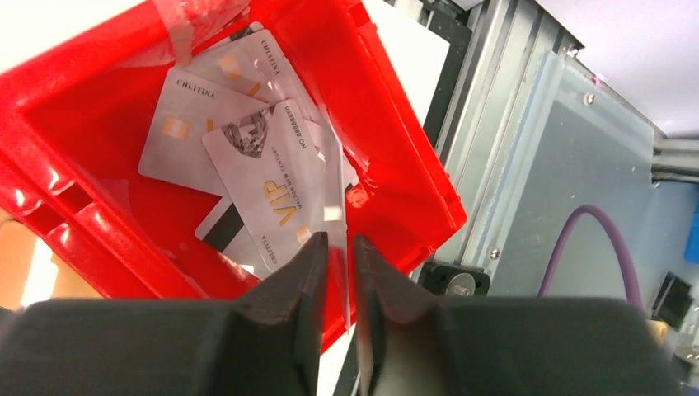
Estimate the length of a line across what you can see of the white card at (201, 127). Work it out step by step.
True size ≈ 5.3 cm
Opposite edges: (179, 184), (219, 85)
Size in pixels = √((219 − 179)² + (184 − 85)²) = 107 px
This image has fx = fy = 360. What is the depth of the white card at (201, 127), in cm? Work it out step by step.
Distance from the camera = focal length × true size / size in pixels = 360 × 5.3 / 107 = 17.8 cm
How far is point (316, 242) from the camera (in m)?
0.130
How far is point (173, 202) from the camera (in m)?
0.179
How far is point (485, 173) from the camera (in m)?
0.283
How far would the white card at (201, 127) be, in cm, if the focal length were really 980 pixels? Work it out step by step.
Distance from the camera = focal length × true size / size in pixels = 980 × 5.3 / 107 = 48.5 cm
